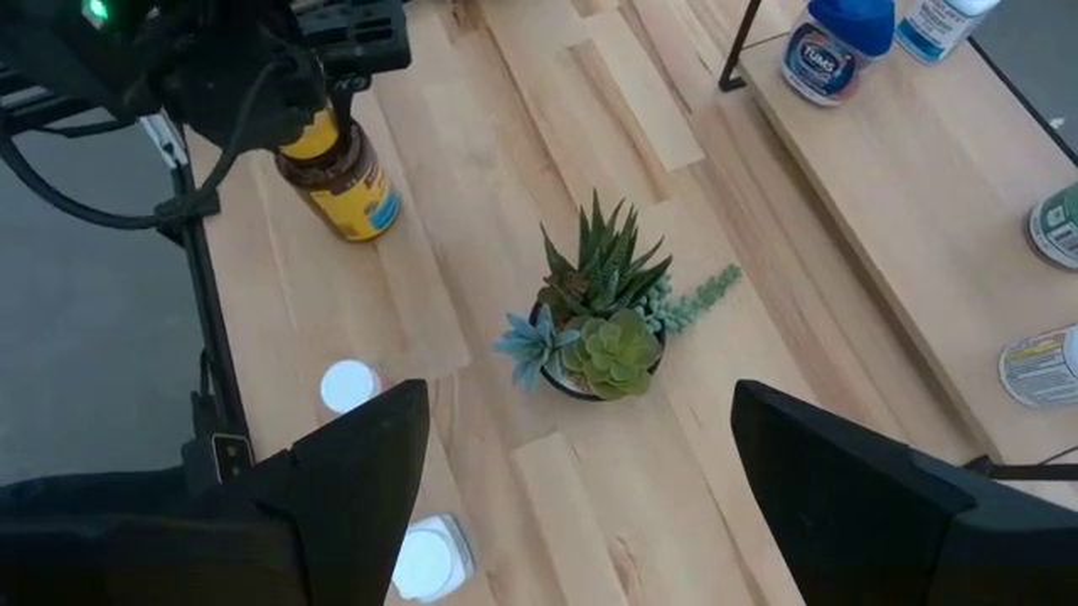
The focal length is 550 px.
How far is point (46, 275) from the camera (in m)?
1.439
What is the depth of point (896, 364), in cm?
45.0
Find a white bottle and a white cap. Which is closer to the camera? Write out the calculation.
White bottle: pixel (937, 34), depth ≈ 46.1 cm
White cap: pixel (349, 381), depth ≈ 39.0 cm
Depths: 39.0 < 46.1
Closer to the camera: white cap
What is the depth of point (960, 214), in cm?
44.1
